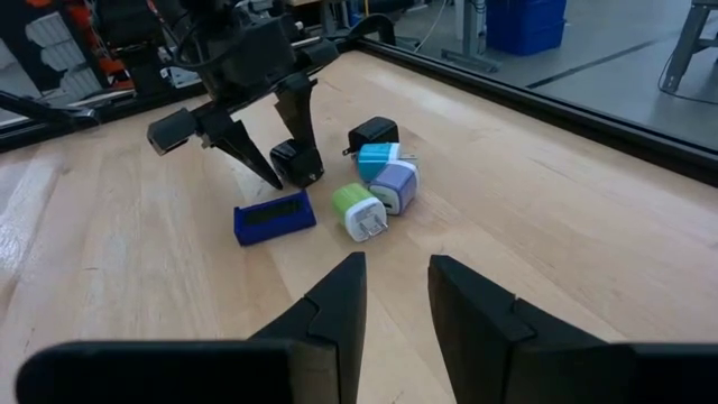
Could you work out the distance between the surface at (108, 65) and the surface at (178, 223)? about 256.7 cm
What distance is the surface at (40, 235) from the camera at? about 34.1 cm
Distance of the surface at (125, 138) relative to the green-and-white charger at (359, 211)? about 42.3 cm
Say whether the green-and-white charger at (359, 211) is located less than 40 cm from the camera that shot this. yes
Pick the nearer of the surface at (125, 138) and the surface at (435, 21). the surface at (125, 138)
